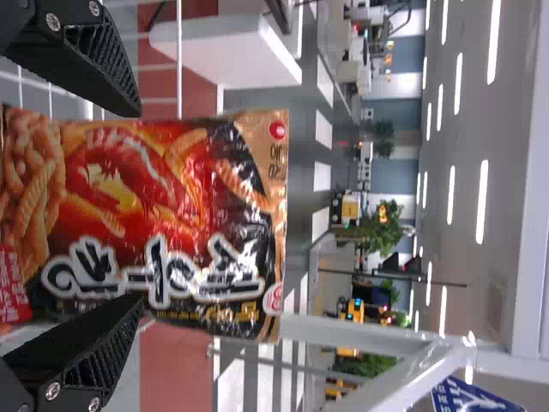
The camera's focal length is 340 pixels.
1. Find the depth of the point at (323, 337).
~0.275 meters
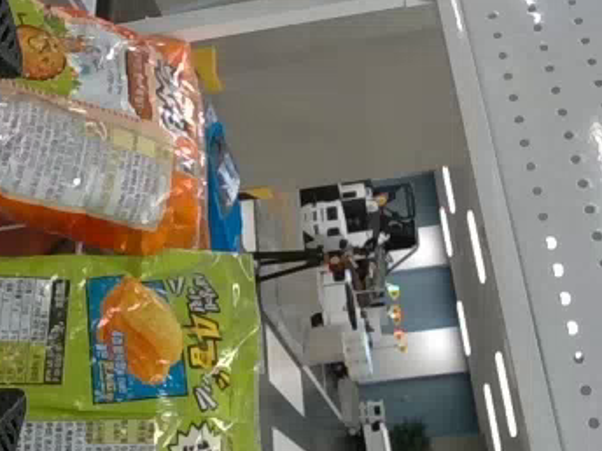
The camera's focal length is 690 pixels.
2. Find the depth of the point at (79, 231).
~0.406 meters
